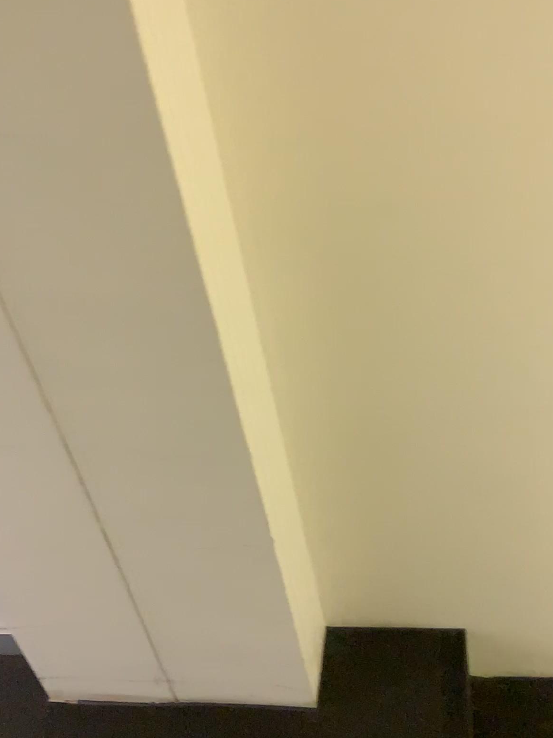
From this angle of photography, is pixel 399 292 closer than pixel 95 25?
No

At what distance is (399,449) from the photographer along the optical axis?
132 cm

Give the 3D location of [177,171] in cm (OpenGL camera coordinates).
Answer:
(-12, 23, -90)

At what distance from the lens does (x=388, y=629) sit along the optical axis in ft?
5.25

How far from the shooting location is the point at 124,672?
4.97ft

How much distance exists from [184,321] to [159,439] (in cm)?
22

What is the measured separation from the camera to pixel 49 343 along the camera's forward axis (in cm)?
106

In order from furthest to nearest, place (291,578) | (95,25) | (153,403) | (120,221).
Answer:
(291,578) > (153,403) > (120,221) > (95,25)

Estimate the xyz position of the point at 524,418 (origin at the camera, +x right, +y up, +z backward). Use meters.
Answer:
(0.41, -0.08, -1.25)

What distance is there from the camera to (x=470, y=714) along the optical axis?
5.16 feet

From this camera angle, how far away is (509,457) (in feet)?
4.26

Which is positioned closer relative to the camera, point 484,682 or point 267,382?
point 267,382

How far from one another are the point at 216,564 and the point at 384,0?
0.89 metres

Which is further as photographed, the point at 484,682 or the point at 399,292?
the point at 484,682

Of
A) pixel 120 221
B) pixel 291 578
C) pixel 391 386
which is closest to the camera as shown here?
pixel 120 221

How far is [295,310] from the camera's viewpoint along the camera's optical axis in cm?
119

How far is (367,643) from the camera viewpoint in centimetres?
158

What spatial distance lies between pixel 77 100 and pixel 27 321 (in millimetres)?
325

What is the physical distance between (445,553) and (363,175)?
0.77m

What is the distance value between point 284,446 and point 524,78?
70cm

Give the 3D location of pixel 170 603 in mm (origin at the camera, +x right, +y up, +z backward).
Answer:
(-191, -422, -1366)

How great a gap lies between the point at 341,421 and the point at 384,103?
54 centimetres

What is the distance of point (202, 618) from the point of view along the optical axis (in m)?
1.38
